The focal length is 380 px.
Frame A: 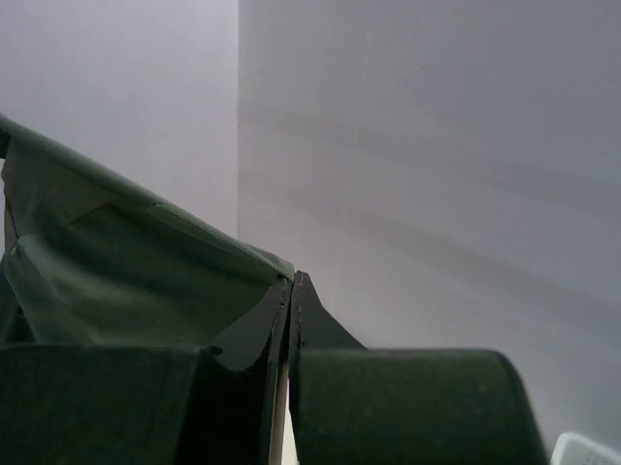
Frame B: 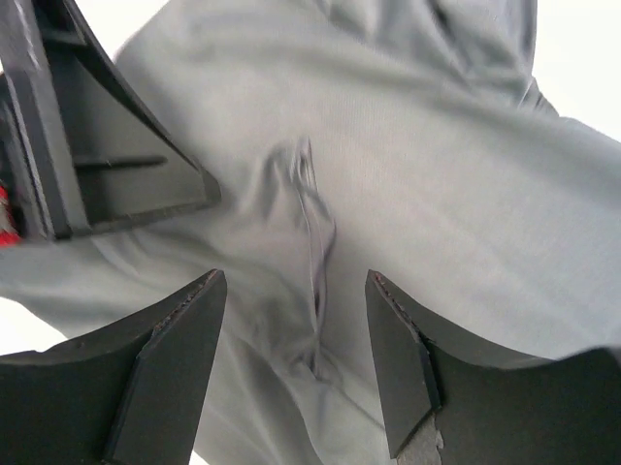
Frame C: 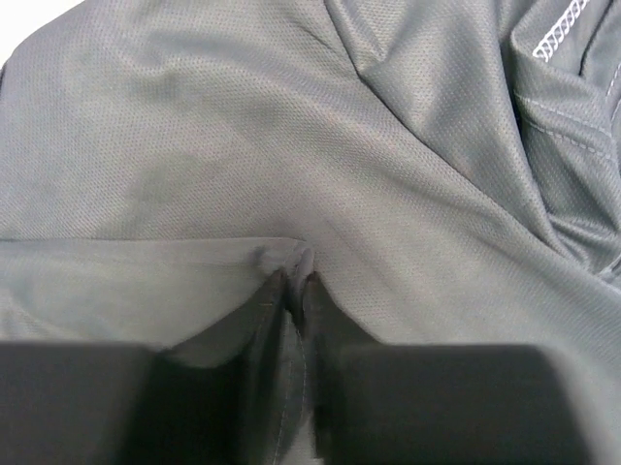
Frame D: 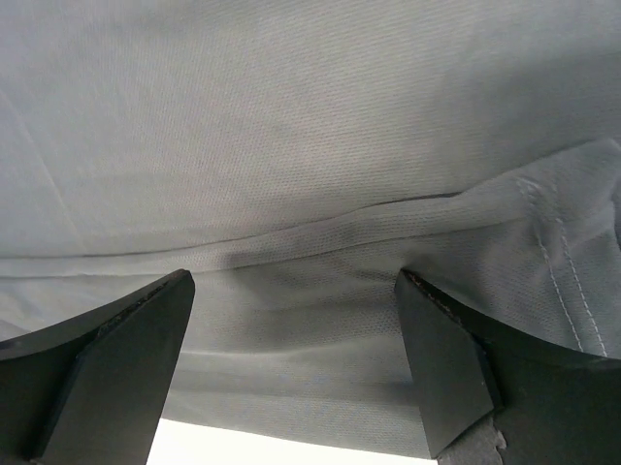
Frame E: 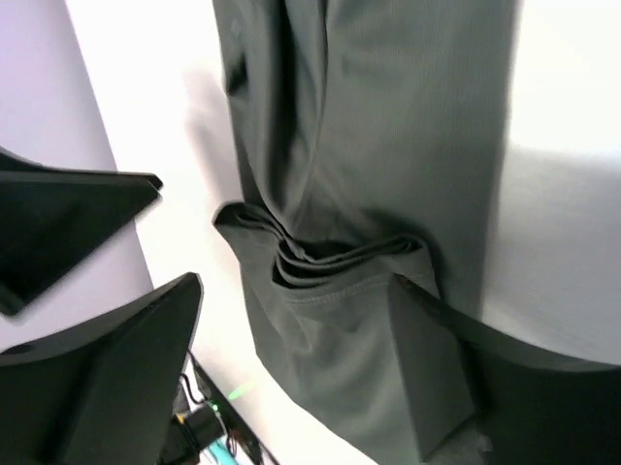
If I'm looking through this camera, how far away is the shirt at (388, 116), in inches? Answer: 7.0
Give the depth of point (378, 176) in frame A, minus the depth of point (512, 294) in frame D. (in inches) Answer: 27.0
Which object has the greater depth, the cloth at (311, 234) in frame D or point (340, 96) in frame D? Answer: cloth at (311, 234) in frame D
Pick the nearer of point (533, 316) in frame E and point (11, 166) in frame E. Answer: point (533, 316) in frame E
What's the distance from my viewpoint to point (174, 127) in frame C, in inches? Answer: 5.8
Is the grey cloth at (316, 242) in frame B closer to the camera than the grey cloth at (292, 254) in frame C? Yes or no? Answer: no
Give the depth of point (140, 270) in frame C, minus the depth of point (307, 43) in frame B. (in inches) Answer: -2.5
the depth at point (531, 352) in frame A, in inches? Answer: 28.3
